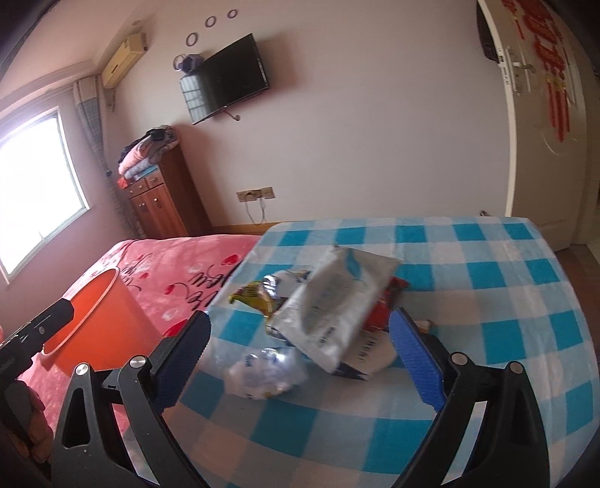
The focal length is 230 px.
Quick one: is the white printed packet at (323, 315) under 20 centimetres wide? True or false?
True.
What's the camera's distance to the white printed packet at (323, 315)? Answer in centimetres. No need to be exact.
I'd estimate 22 centimetres.
